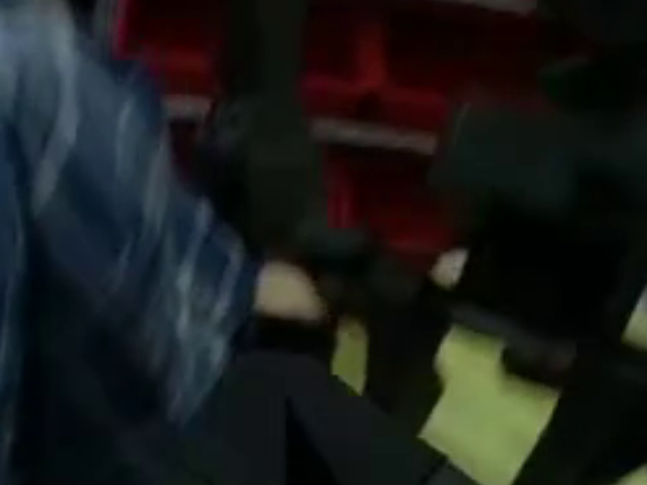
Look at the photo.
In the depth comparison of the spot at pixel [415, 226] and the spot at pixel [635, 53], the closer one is the spot at pixel [635, 53].
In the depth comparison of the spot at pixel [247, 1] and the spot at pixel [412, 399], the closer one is the spot at pixel [412, 399].
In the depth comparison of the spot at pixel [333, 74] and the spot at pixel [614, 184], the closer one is the spot at pixel [614, 184].
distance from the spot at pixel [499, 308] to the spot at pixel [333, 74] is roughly 65.8 inches
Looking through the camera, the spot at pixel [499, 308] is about 12.0 inches away.
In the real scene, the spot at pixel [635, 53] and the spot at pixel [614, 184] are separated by 3.0 inches, point to point.
